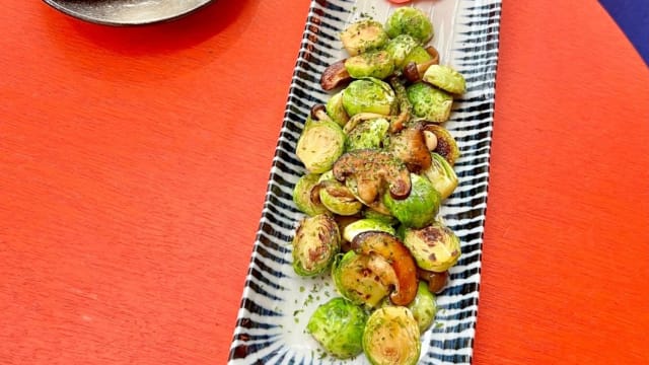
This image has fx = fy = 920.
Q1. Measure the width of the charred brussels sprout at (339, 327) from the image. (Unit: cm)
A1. 3 centimeters

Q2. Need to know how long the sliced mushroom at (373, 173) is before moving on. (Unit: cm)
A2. 5 centimeters

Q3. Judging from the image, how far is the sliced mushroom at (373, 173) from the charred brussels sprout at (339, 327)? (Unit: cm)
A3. 9 centimeters

